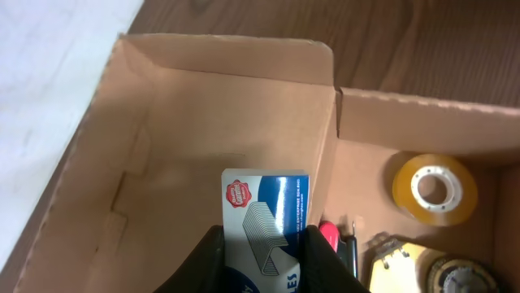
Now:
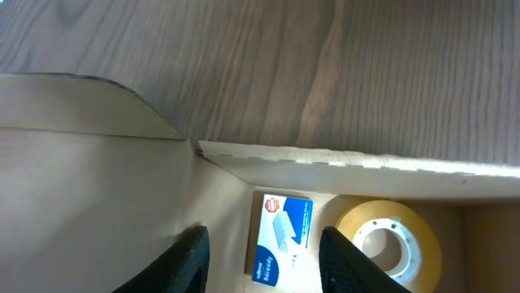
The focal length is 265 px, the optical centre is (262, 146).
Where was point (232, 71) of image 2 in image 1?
hidden
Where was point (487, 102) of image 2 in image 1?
out of view
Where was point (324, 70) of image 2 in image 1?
[398, 62]
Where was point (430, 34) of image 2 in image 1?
[490, 40]
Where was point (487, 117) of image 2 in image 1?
out of view
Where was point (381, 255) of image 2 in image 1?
[430, 195]
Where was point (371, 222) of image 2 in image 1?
[426, 169]
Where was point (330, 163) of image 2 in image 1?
[419, 102]
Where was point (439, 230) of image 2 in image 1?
[477, 184]
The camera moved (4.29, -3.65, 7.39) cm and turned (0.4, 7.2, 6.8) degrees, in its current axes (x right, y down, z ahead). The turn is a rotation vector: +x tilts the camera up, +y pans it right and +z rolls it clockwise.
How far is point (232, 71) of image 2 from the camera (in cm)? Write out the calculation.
In image 1: hidden, so can't triangulate
Depth ~ 20.8 cm
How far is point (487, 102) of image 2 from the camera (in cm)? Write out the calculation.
In image 1: out of view, so can't triangulate
Depth ~ 17.1 cm
